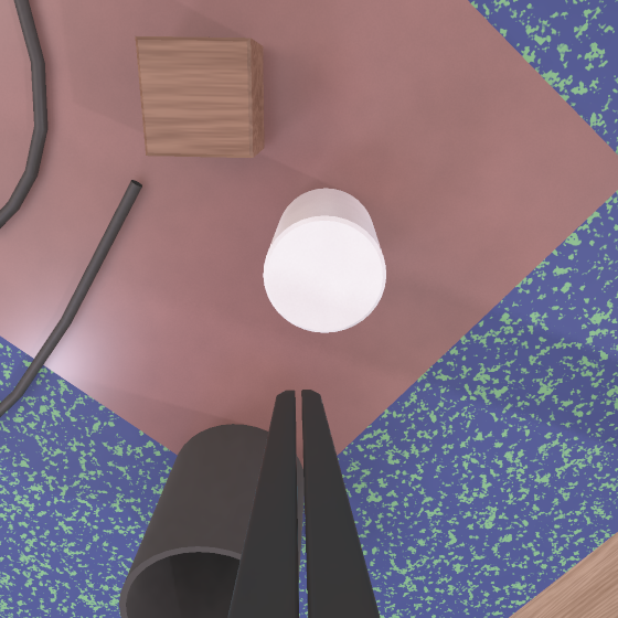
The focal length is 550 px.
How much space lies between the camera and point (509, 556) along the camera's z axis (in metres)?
0.344

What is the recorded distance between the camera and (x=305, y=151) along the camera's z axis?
25.7 centimetres

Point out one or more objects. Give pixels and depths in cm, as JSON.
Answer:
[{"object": "cylinder", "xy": [325, 263], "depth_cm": 20.9}, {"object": "mug", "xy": [200, 522], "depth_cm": 24.2}, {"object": "block", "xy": [201, 96], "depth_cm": 20.9}]

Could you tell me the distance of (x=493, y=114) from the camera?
24.8cm

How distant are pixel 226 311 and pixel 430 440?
0.137 metres

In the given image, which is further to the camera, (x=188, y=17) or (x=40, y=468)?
(x=40, y=468)

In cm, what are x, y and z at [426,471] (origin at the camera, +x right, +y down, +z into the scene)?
(6.9, 9.5, 32.2)

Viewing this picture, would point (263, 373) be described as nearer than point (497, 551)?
Yes

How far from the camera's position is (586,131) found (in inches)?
9.81

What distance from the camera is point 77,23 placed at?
240 mm

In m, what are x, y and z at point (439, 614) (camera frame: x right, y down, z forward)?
(0.087, 0.202, 0.364)

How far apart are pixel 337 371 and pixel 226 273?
80mm

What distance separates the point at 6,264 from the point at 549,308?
0.280 metres

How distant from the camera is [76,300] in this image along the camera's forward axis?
282 millimetres

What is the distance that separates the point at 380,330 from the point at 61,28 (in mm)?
204

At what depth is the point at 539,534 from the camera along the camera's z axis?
0.336 meters

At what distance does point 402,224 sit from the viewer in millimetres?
268

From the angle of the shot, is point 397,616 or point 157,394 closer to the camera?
point 157,394
